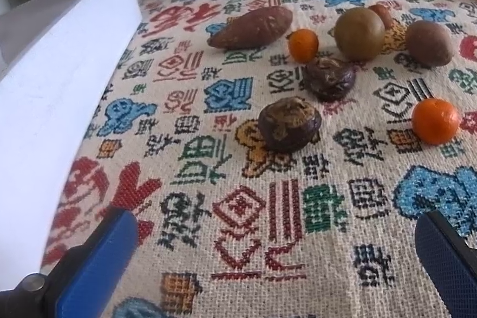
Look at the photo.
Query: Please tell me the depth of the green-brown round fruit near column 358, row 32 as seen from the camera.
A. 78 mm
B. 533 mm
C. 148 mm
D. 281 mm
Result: D
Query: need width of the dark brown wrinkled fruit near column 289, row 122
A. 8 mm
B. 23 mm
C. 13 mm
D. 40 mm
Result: D
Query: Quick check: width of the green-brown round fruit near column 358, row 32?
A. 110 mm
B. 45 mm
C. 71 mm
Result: B
